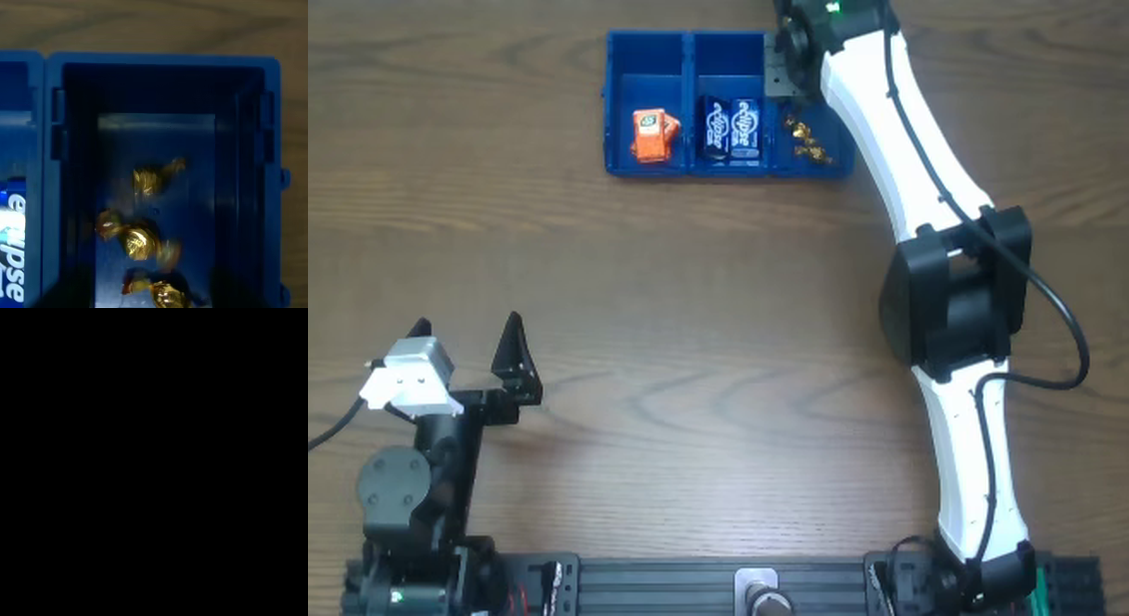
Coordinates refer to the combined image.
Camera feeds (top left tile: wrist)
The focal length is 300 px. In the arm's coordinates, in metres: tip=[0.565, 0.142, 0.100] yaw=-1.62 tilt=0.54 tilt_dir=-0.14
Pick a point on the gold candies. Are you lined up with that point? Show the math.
Gold candies: at (139, 242)
Where the gripper would land: (147, 221)
Error right in the image ≈ -0.004 m
Error up in the image ≈ -0.012 m
Image right, in the arm's axes = (cos(yaw), sin(yaw)) = (cos(-1.62), sin(-1.62)) = (-0.049, -0.999)
Image up, in the arm's axes = (-sin(yaw), cos(yaw)) = (0.999, -0.049)
Move = error right × image right + error up × image up = -0.004 × (-0.049, -0.999) + (-0.012) × (0.999, -0.049) = (-0.012, 0.005) m
New position = tip + move = (0.565, 0.142) + (-0.012, 0.005) = (0.553, 0.147) m
Distance to move = √((-0.012)² + 0.005²) = 0.013 m
Lined up (within 0.02 m)? 0.013 < 0.02, so yes
